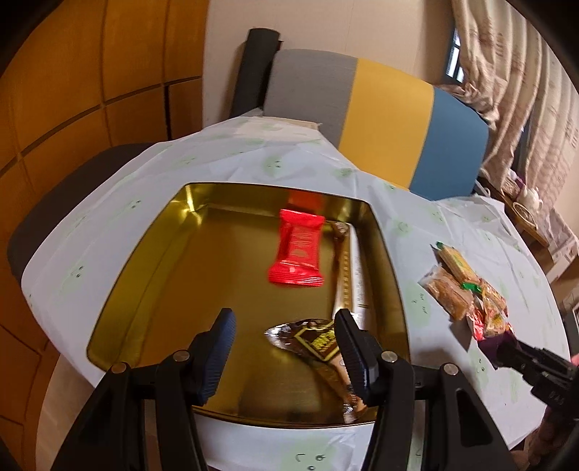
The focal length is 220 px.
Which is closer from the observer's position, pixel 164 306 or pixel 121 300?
pixel 121 300

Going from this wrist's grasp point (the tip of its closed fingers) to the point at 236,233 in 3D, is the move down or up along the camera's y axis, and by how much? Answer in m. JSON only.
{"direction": "up", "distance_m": 0.062}

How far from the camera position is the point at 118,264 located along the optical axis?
0.244 metres

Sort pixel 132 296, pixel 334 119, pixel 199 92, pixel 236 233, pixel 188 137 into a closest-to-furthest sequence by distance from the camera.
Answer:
pixel 132 296 < pixel 236 233 < pixel 188 137 < pixel 334 119 < pixel 199 92

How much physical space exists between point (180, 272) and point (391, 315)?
243mm

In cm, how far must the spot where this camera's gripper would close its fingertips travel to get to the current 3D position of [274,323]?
9.7

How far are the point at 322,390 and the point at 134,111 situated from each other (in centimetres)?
110.7

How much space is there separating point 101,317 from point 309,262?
0.744 feet

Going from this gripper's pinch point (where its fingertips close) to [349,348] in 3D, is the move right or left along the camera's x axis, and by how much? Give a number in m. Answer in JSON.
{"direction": "right", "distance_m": 0.028}

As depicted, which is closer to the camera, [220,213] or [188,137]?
[220,213]

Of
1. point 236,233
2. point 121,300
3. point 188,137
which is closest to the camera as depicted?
point 121,300

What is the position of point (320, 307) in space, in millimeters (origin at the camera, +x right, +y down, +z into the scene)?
(40, 59, 237)

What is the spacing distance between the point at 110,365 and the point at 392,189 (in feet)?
1.902

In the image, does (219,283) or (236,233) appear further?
(236,233)

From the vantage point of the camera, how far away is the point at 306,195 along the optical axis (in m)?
0.304

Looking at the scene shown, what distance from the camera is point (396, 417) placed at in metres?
0.044

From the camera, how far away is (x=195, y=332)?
204mm

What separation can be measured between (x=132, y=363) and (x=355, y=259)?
0.281m

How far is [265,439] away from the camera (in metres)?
0.141

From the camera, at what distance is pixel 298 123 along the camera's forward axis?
79.5cm

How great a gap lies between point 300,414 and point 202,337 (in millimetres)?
138

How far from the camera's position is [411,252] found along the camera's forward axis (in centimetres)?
31.8

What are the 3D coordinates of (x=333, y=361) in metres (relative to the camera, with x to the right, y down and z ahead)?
(0.040, 0.088, 0.164)

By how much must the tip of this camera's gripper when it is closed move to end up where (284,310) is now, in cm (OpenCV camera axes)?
(0.0, 2.5, 10.0)

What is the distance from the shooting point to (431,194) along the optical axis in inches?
34.84

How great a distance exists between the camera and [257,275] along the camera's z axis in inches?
10.18

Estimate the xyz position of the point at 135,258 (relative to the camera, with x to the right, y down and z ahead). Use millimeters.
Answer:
(-161, 5, 202)
